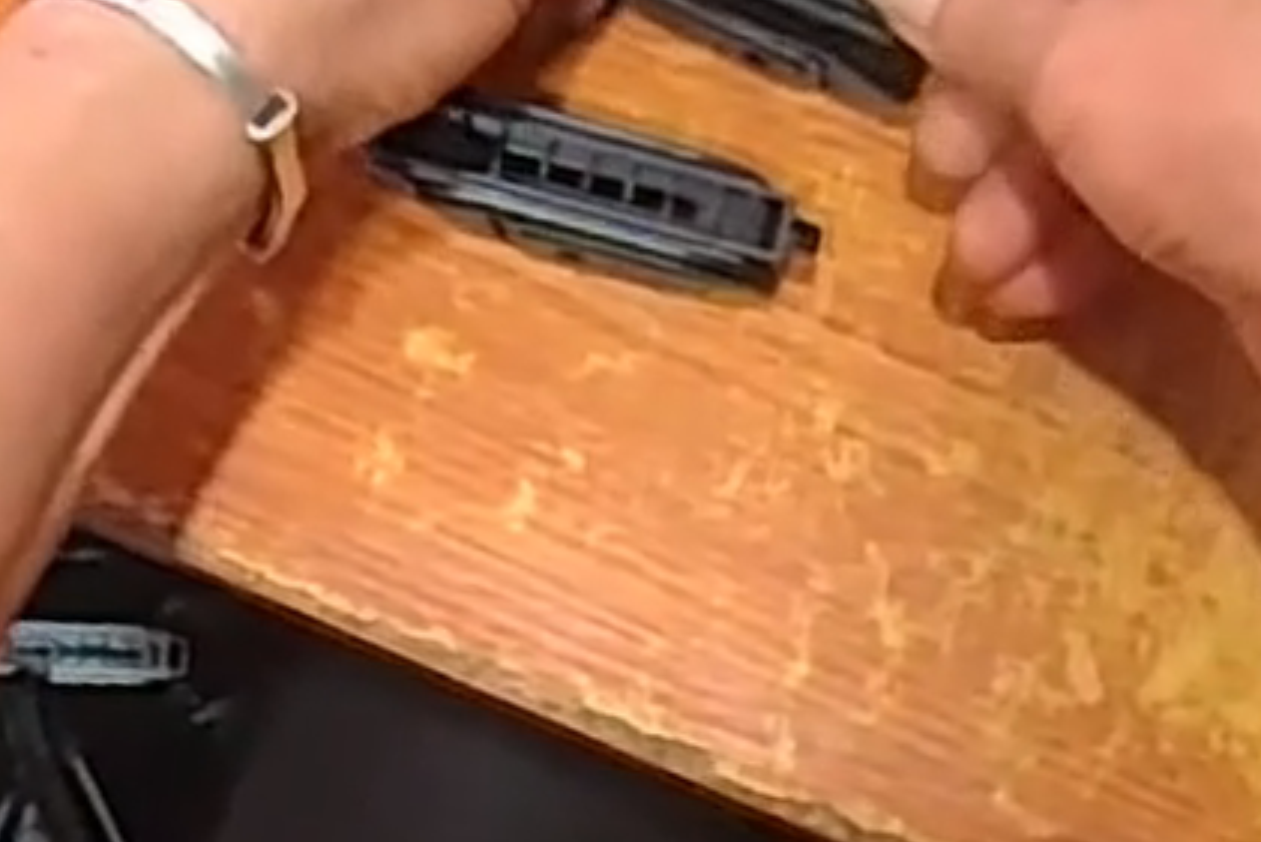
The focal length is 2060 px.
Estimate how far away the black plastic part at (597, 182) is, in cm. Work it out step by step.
Opposite edges: (389, 133), (807, 262)
Real size ≈ 8.2 cm
Size in pixels = √((807 − 389)² + (262 − 133)²) = 437 px
Depth = focal length × real size / size in pixels = 2060 × 8.2 / 437 = 38.7 cm
